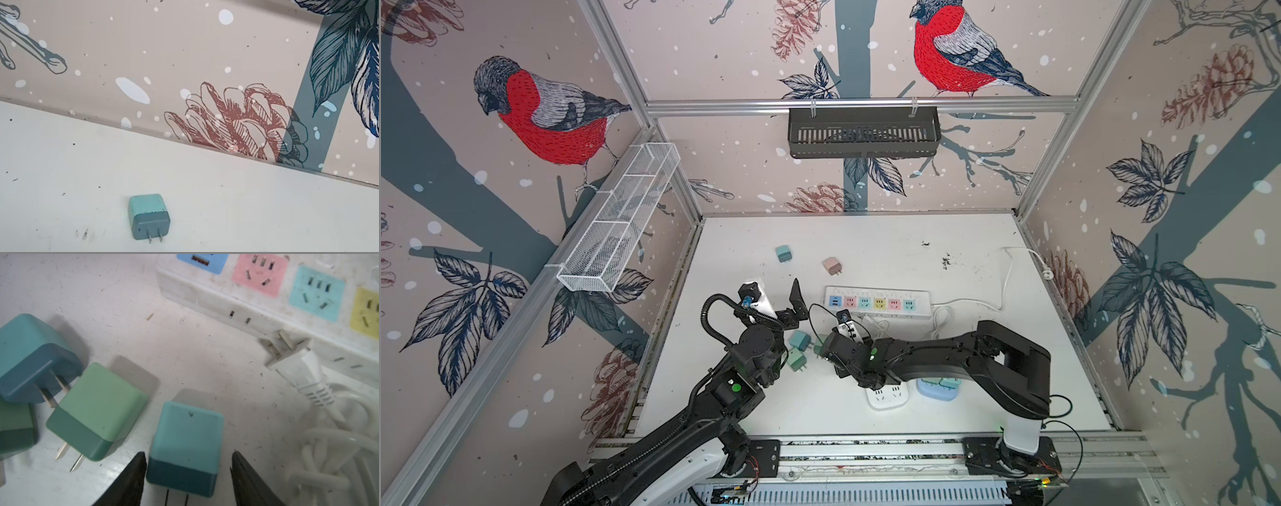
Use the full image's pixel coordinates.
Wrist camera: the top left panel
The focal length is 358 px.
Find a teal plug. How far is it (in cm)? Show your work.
Position in the image: (149, 217)
Opposite edges: (129, 219), (168, 213)
Size in pixels = sqrt((168 - 129)**2 + (219 - 213)**2) = 39 px
True size ~ 4.4 cm
Depth = focal length * true size / size in pixels = 358 * 4.4 / 39 = 40.4 cm
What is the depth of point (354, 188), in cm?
62.4
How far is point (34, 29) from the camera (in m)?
0.575
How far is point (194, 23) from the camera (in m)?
0.573
